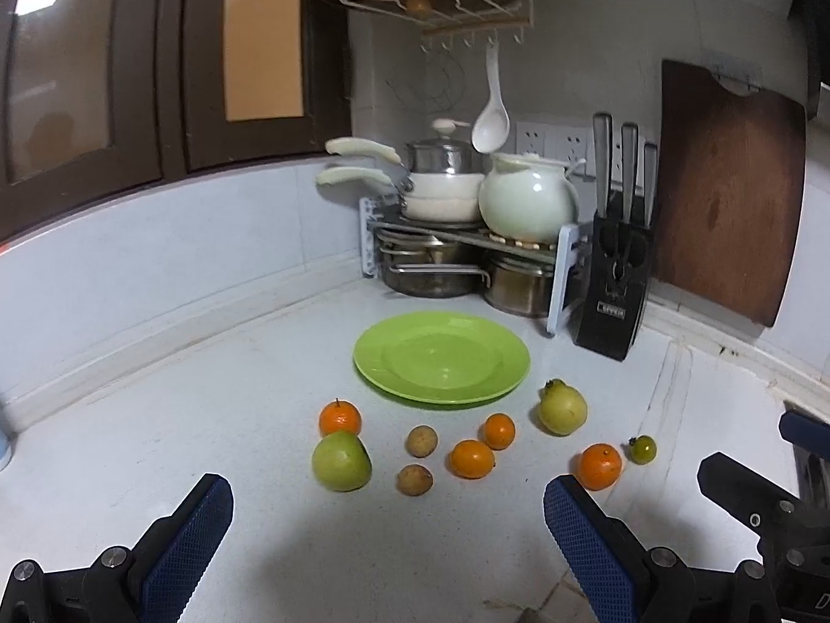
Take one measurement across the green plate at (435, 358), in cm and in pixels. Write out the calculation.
Actual size: about 21.7 cm
Edge pixels: (354, 352), (529, 364)
Size in the image = sqrt((529 - 354)^2 + (364 - 352)^2) = 175 px
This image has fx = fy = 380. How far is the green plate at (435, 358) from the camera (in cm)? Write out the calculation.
Depth = focal length * actual size / size in the image = 380 * 21.7 / 175 = 47.1 cm
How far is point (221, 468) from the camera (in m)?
0.329
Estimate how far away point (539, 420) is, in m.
0.378
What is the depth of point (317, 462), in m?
0.293
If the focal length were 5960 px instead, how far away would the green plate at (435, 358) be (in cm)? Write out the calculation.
Depth = focal length * actual size / size in the image = 5960 * 21.7 / 175 = 739.0 cm
